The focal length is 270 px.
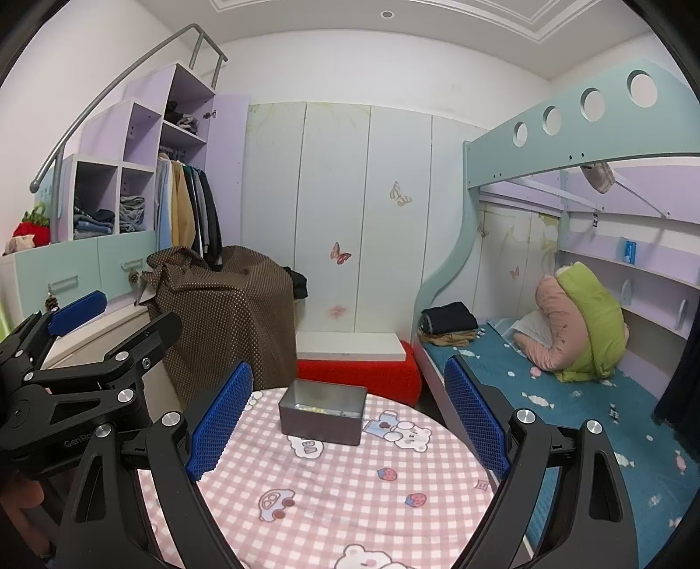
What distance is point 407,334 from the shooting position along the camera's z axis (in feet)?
5.73

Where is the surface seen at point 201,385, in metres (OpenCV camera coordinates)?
(-0.609, 0.398, 0.986)

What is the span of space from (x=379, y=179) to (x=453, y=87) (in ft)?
3.02

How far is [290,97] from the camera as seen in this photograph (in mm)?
1381

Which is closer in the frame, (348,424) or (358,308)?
(348,424)

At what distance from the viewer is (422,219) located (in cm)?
157.2

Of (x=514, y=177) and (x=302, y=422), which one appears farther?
(x=514, y=177)

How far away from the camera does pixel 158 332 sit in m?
0.12

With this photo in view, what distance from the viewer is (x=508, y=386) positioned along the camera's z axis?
3.323ft

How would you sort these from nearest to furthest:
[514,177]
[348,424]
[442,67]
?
[348,424]
[514,177]
[442,67]

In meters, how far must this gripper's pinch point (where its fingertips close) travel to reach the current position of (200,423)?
0.08

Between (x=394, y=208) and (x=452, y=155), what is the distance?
539mm

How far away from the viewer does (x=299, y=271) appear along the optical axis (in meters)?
1.65

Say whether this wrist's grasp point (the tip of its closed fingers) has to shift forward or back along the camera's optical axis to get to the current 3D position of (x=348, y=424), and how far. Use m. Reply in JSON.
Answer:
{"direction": "forward", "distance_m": 0.274}

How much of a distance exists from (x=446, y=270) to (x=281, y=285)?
1.02 metres

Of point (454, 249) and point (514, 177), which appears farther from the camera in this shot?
point (454, 249)

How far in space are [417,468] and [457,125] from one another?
1842 millimetres

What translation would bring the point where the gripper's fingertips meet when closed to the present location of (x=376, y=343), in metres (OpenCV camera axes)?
(0.185, 0.271, 1.452)

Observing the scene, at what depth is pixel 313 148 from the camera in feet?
4.82

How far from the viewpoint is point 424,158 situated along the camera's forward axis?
1483 mm

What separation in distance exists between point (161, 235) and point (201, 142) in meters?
0.73

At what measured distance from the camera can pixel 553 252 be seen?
159.1 centimetres

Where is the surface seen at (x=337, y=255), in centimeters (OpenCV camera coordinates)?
(-5.0, -21.5, 162.8)

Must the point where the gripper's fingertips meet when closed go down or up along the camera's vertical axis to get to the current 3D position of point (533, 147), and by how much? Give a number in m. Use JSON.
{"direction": "up", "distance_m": 0.619}

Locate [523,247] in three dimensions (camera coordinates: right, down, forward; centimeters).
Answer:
(125.1, -30.9, 159.0)

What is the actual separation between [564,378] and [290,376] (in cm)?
139.7

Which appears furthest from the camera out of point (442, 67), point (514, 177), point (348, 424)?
point (442, 67)
